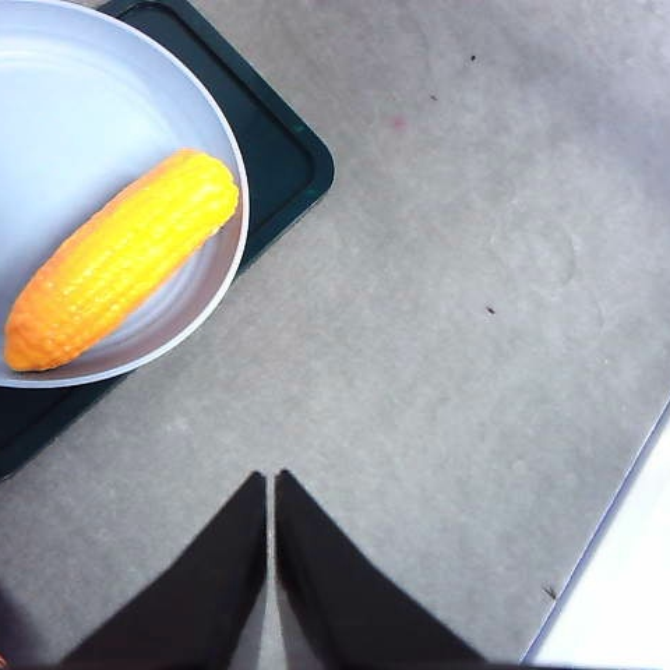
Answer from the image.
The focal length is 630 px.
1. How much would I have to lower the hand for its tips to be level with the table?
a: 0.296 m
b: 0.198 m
b
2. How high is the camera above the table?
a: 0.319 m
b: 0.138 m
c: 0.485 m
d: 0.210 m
a
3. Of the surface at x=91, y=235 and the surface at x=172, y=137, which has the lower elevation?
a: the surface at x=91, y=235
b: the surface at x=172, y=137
b
